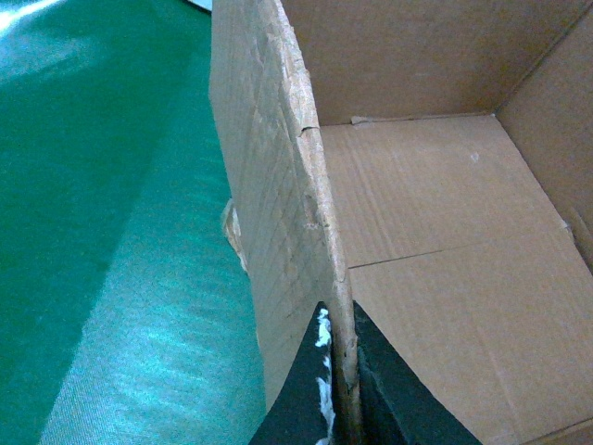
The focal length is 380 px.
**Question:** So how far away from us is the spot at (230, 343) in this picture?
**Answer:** about 27.5 centimetres

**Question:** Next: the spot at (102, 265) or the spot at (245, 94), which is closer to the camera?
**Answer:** the spot at (245, 94)

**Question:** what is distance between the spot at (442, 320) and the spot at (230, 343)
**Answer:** about 16.0 centimetres

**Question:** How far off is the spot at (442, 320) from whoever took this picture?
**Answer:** about 28.3 centimetres

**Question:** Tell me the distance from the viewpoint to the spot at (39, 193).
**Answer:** about 31.2 centimetres

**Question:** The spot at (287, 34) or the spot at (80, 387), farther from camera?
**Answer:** the spot at (80, 387)

